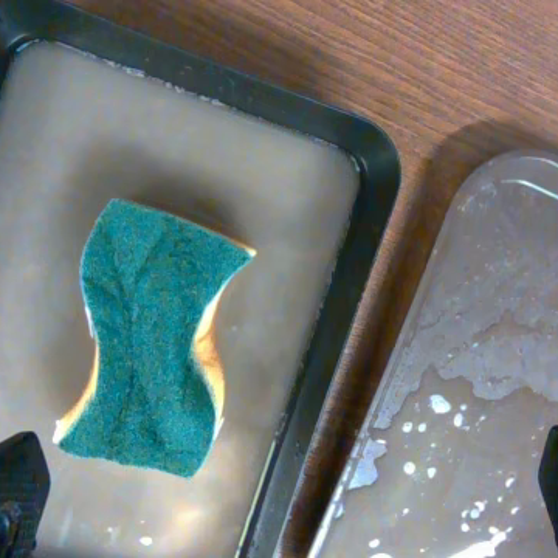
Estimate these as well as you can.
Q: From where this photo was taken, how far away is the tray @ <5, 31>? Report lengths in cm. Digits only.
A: 20.9
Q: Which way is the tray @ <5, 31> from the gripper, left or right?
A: left
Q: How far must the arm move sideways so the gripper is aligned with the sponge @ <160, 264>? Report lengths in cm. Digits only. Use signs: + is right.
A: -5.9
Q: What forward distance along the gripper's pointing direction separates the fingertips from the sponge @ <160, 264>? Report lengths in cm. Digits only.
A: 12.9
